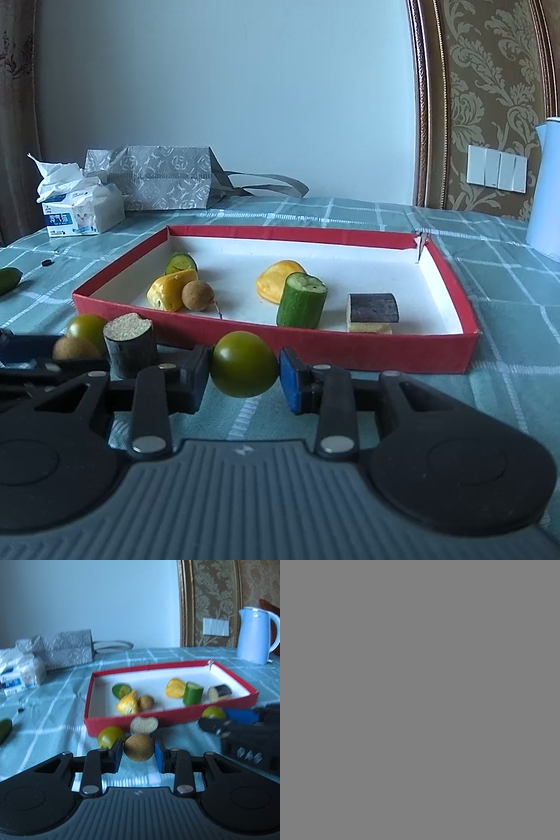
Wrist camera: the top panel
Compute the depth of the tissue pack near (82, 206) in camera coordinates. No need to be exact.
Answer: The tissue pack near (82, 206) sits about 49 cm away.
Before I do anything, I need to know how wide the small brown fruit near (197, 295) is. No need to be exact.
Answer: About 3 cm, judging by the image.
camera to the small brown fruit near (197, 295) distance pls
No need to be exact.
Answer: The depth is 26 cm.
